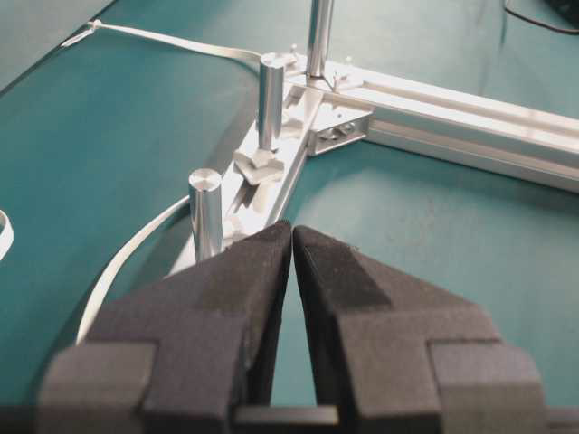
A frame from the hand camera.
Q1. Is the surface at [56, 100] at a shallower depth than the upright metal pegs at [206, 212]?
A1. no

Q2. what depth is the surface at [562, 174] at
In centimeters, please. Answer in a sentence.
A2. The surface at [562, 174] sits about 32.5 cm away.

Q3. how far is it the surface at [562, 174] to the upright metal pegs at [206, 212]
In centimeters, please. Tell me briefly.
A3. Close to 22.2 cm.

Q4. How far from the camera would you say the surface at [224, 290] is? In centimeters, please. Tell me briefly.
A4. Looks like 10.8 cm.

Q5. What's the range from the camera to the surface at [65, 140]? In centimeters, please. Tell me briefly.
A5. 33.3 cm.

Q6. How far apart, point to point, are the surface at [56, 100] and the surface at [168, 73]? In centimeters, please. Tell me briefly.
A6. Straight line: 7.4 cm.

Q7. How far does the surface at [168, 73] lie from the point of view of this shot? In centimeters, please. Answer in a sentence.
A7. I'd say 38.4 cm.

